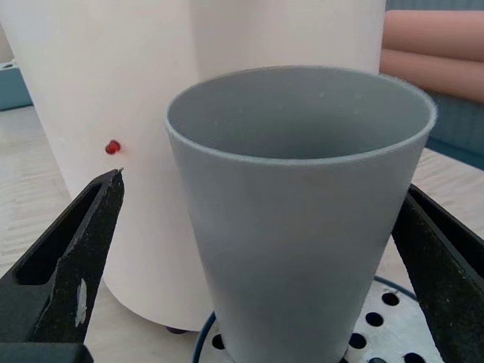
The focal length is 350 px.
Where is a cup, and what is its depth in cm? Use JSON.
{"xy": [299, 212], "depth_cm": 7.6}
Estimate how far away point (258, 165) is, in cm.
7.0
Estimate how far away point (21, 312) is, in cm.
6.9
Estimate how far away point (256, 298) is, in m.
0.101
